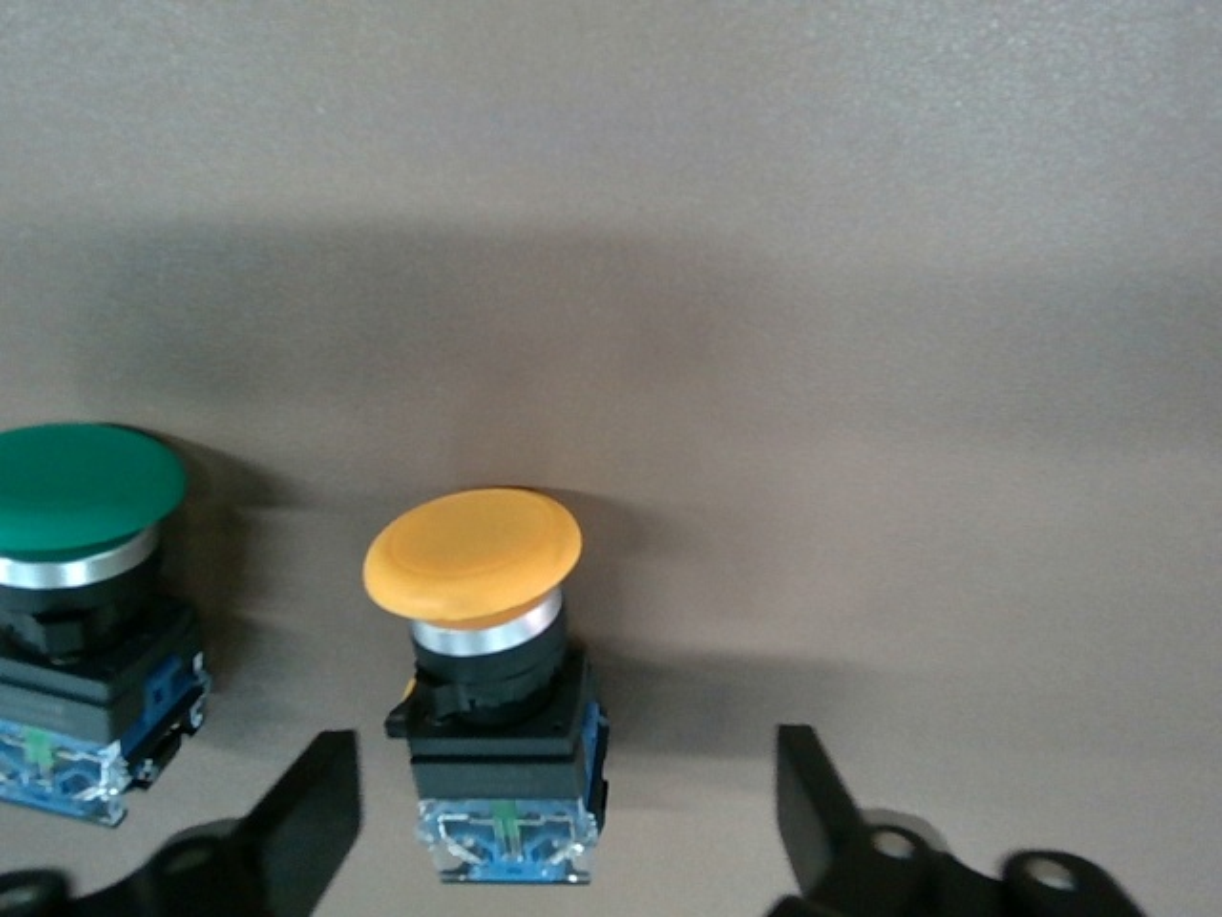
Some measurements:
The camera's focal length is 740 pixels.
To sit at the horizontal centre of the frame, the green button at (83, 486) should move right.
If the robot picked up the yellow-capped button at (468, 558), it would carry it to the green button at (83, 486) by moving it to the left in the frame.
